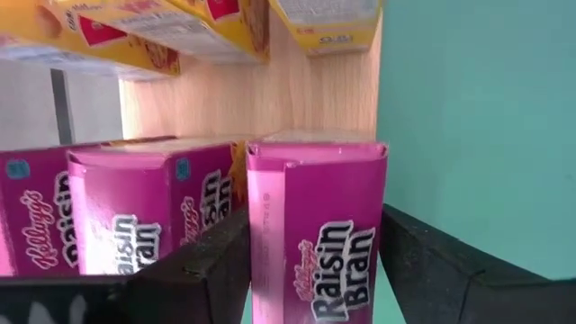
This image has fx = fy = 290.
### From the fingertips, how far forward (along the gripper axis) is the yellow box near [49, 36], in cm?
About 3.8 cm.

### Relative to my gripper, is the yellow box near [49, 36] on the left or the right?
Left.

### Give the distance from the end effector fingertips to the pink Raisin Bran box near [317, 181]. Give it in cm.
About 3.4 cm.

